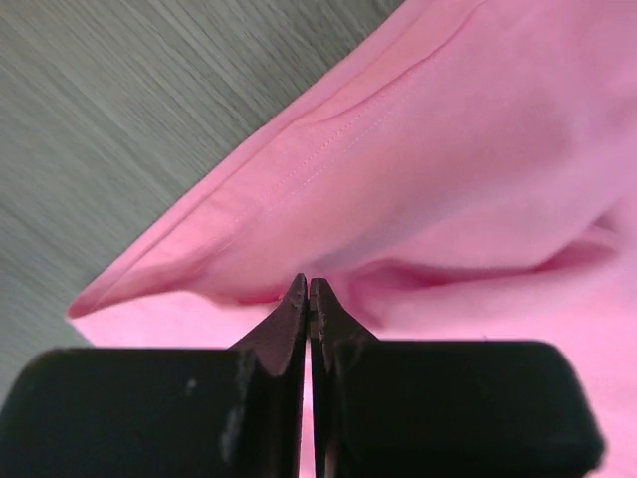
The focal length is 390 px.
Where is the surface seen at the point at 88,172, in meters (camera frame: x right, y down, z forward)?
(-0.099, -0.029, 0.166)

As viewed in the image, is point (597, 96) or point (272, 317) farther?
point (597, 96)

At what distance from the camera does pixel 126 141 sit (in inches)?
6.28

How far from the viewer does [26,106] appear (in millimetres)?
155

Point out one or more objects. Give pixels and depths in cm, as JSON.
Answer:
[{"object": "pink cloth", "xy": [448, 149], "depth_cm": 14.2}]

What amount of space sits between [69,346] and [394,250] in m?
0.18

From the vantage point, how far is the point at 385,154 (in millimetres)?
148

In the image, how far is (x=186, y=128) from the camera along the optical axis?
15.6 cm

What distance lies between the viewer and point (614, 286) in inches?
5.84

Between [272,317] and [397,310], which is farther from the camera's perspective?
[397,310]

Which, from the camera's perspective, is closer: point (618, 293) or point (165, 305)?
point (618, 293)

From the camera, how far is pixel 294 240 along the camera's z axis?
166 millimetres

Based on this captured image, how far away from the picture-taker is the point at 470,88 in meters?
0.13

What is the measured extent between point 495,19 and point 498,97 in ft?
0.08

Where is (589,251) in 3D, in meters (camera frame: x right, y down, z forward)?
(0.101, 0.004, 0.145)

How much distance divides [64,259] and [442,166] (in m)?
0.18

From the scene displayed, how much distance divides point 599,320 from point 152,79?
205mm

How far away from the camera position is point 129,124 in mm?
156
